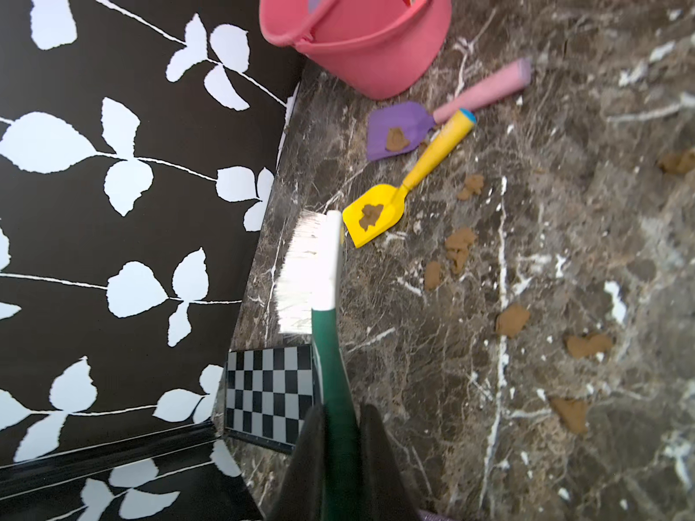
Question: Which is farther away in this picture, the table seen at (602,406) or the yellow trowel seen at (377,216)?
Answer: the yellow trowel

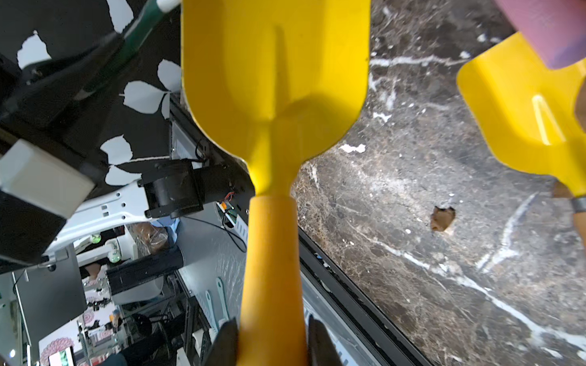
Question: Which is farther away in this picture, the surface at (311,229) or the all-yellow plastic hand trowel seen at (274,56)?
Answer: the surface at (311,229)

